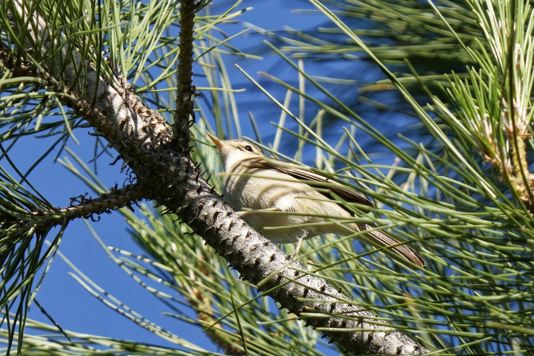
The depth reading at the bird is 42.5 cm.
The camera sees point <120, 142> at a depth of 31.0 cm.
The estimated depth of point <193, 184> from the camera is 31.3 cm.
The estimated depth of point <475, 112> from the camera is 26.0 cm.
